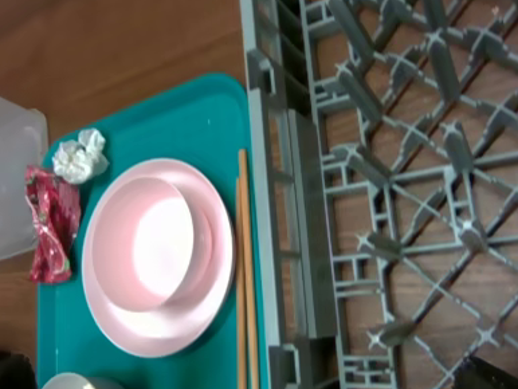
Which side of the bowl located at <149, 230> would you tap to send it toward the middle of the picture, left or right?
left

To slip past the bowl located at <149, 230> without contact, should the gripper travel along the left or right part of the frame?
right

